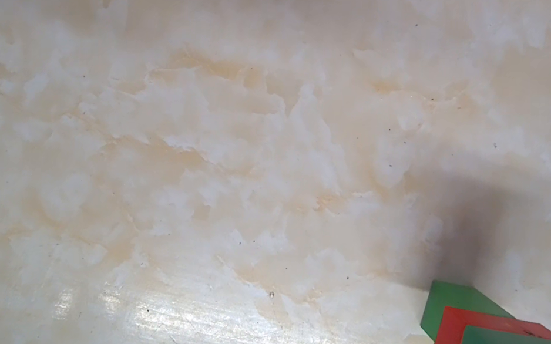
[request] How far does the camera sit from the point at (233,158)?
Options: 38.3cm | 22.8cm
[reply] 22.8cm
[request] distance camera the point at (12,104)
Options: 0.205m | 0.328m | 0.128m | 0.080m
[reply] 0.205m
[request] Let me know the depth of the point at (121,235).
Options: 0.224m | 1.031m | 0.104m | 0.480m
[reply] 0.224m
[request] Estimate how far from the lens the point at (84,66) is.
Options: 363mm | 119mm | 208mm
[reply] 208mm
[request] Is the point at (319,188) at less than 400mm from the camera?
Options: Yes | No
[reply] Yes
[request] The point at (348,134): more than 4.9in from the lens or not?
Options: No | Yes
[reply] Yes
